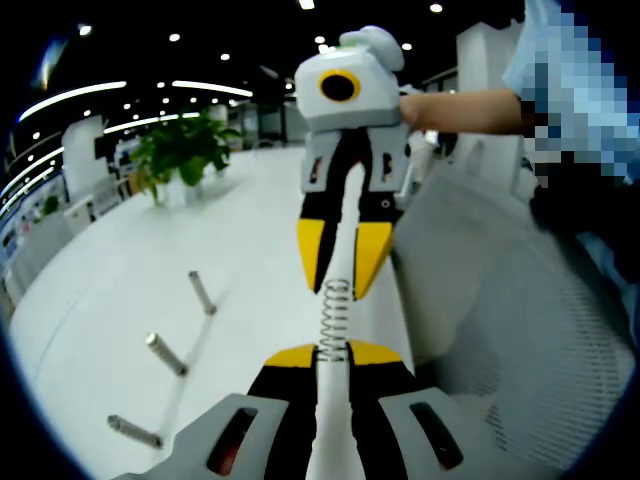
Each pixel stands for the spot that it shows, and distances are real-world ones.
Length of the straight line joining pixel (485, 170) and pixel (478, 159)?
186 millimeters
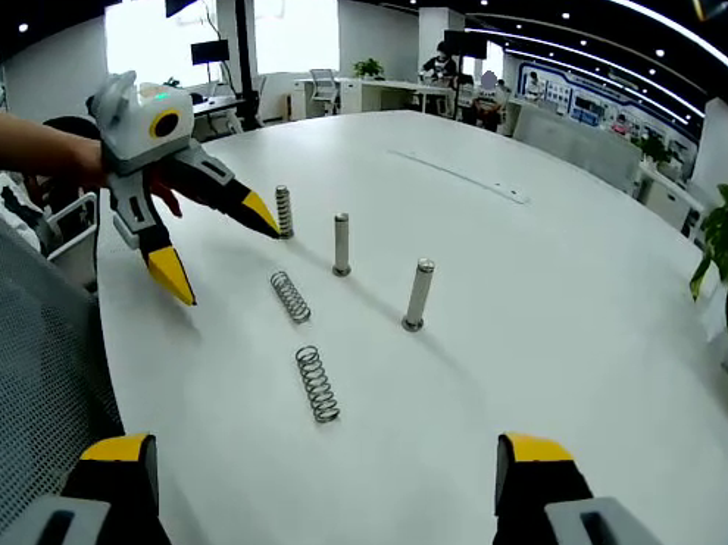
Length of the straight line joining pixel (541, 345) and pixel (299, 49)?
5102 millimeters
